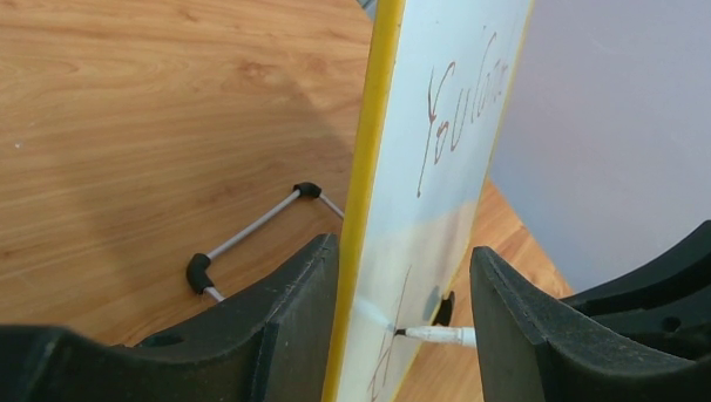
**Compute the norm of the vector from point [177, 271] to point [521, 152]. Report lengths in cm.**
62.0

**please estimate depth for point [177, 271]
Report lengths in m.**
0.302

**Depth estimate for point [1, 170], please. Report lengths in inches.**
10.5

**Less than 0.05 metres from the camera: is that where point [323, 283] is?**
no

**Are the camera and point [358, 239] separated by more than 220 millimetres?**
no

